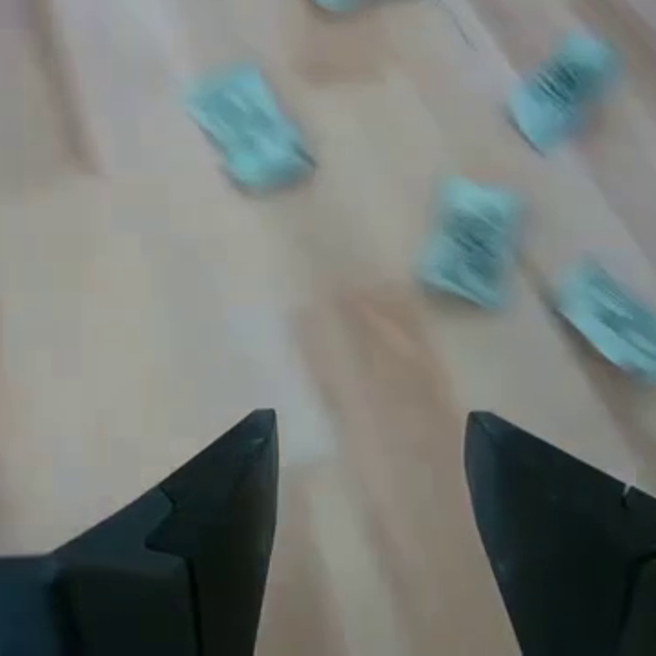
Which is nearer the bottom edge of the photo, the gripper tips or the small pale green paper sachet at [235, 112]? the gripper tips
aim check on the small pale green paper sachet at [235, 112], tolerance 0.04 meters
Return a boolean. false
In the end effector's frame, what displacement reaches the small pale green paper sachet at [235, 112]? 0.044 meters to the left, 0.058 meters up, 0.149 meters forward
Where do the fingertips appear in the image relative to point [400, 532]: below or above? above
